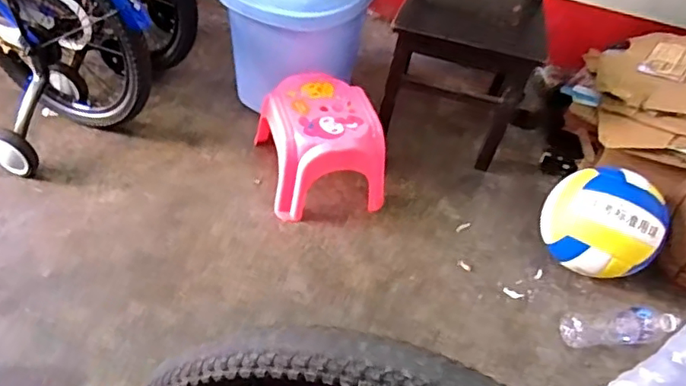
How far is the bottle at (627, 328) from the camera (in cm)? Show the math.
Edge pixels: (559, 331), (681, 322)
Actual size ≈ 21.9 cm
Size in pixels = √((681 − 559)² + (331 − 322)²) = 122 px
Focal length ≈ 570 px
Distance = focal length × actual size / size in pixels = 570 × 21.9 / 122 = 102.3 cm
